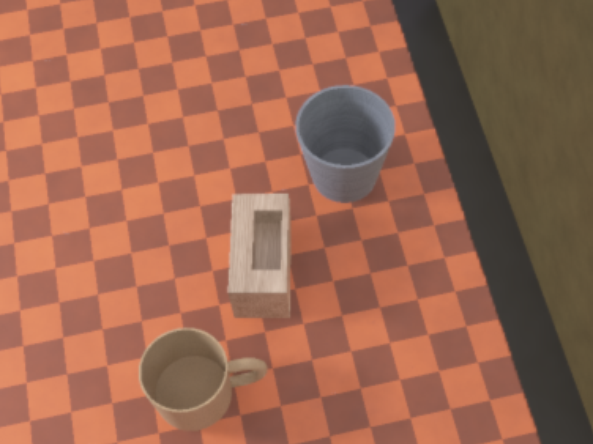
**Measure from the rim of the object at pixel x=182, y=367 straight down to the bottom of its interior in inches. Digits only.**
2

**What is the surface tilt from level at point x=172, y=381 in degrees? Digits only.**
0

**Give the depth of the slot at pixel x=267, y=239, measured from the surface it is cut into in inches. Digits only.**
1

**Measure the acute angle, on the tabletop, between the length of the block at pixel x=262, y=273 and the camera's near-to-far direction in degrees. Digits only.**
4

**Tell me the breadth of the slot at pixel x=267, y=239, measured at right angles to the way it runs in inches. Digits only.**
1

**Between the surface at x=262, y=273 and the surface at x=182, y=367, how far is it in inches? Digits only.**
4

